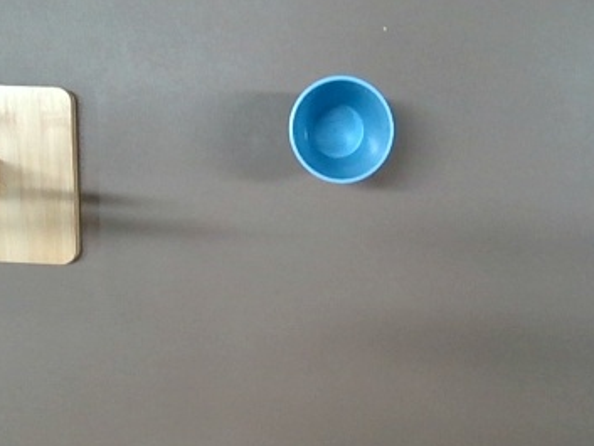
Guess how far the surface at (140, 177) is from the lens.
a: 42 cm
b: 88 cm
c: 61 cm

c: 61 cm

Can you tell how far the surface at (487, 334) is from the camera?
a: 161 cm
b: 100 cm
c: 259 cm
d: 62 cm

d: 62 cm

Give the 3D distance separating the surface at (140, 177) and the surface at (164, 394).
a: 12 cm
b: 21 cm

b: 21 cm

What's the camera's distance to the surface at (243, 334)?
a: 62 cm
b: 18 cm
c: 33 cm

a: 62 cm

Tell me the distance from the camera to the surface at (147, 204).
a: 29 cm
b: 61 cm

b: 61 cm

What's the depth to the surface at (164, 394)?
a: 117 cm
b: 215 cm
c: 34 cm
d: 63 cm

d: 63 cm

